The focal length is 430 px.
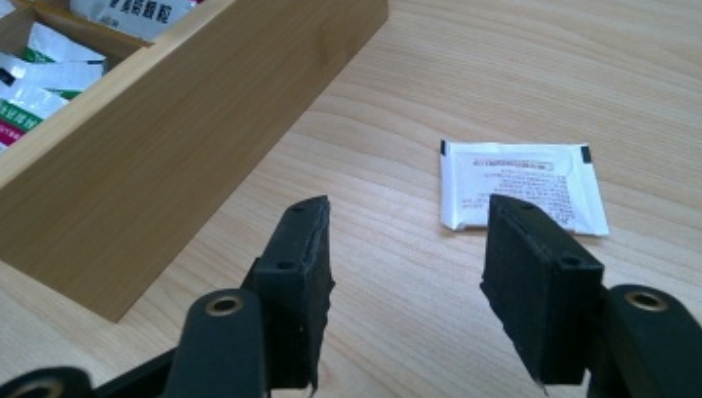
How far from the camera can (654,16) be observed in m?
0.244

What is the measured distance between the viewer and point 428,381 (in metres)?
0.146

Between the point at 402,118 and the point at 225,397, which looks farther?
the point at 402,118

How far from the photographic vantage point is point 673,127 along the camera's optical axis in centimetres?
19.5

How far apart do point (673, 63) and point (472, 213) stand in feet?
0.504

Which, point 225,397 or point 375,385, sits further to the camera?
point 375,385

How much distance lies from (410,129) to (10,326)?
0.635ft

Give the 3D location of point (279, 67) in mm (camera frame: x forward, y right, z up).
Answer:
(200, -33, 62)

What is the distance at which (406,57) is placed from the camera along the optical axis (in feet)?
0.816

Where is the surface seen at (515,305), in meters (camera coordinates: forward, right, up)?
(0.083, 0.033, -0.021)

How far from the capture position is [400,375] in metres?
0.149

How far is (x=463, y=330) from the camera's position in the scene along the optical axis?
0.155 metres

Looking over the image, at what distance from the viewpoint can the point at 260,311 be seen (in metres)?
0.067

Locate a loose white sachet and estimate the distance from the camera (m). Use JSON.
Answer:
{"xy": [521, 186], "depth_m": 0.180}

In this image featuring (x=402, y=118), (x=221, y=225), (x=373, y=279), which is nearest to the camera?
(x=373, y=279)

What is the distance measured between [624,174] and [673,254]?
0.041 m

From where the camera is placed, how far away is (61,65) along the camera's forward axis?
0.166 metres
